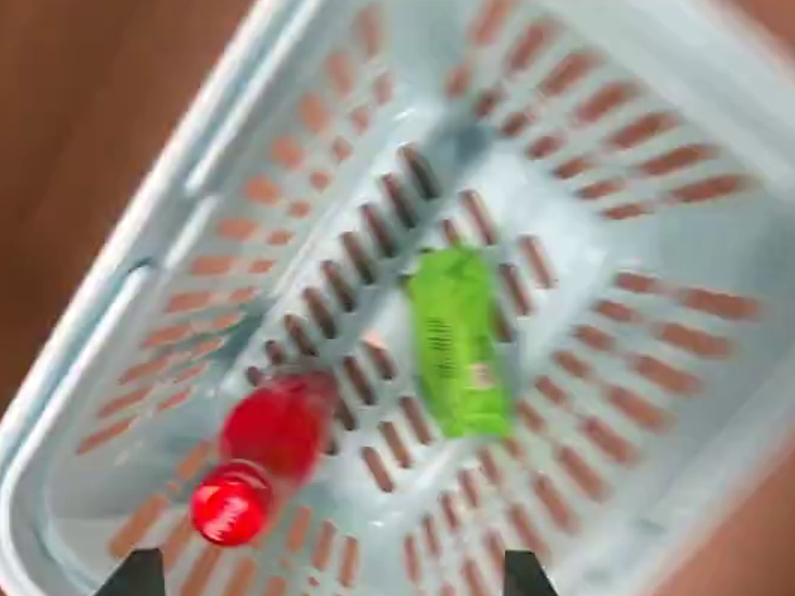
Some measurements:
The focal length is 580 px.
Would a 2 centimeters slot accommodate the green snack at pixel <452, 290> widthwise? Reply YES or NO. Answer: NO.
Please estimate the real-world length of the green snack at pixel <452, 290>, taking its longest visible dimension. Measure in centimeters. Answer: Approx. 11.3 centimeters.
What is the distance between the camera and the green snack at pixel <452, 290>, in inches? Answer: Approx. 12.8 inches.
